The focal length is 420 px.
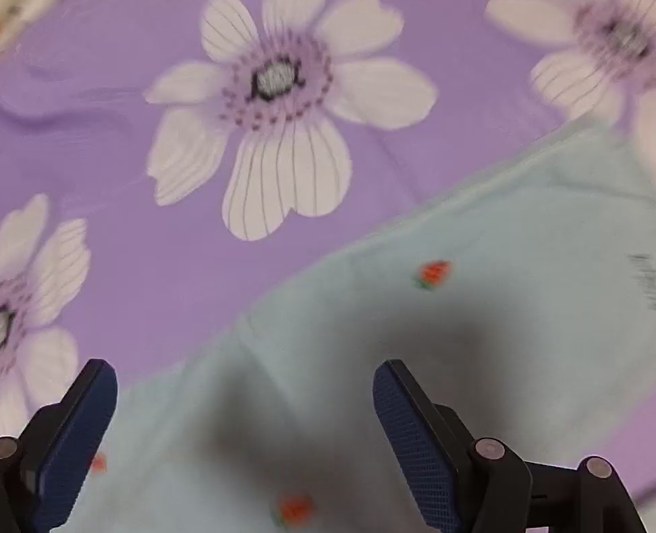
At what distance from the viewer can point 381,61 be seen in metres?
0.274

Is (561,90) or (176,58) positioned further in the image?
(176,58)

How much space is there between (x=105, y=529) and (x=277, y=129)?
28.7 cm

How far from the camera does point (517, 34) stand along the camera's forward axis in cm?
25.5

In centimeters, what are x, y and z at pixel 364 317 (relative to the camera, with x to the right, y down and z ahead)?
(1.9, 2.6, 21.3)

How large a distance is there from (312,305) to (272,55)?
21.0 cm

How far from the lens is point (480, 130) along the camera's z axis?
0.235 meters

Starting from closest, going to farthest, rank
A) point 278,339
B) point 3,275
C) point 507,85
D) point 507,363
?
point 507,363 → point 278,339 → point 507,85 → point 3,275

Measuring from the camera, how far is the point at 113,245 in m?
0.272

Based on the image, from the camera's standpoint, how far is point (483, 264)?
0.680ft

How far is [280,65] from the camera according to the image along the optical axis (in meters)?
0.297

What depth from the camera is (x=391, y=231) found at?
0.227 m

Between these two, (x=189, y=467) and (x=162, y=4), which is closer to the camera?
(x=189, y=467)

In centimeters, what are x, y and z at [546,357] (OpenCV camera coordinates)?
(10.9, 4.4, 18.2)

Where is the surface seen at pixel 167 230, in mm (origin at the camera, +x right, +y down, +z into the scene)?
(-108, -24, 264)

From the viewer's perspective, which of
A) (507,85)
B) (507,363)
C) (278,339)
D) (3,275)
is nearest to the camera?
(507,363)

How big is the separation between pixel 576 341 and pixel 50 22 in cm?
54.1

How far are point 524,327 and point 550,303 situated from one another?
1.9 cm

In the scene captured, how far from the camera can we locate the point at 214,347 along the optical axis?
22.6 cm

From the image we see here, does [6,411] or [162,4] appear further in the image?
[162,4]

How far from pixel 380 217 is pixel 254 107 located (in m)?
0.133

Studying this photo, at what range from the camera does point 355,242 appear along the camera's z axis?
0.753 feet

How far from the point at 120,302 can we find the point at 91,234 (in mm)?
72
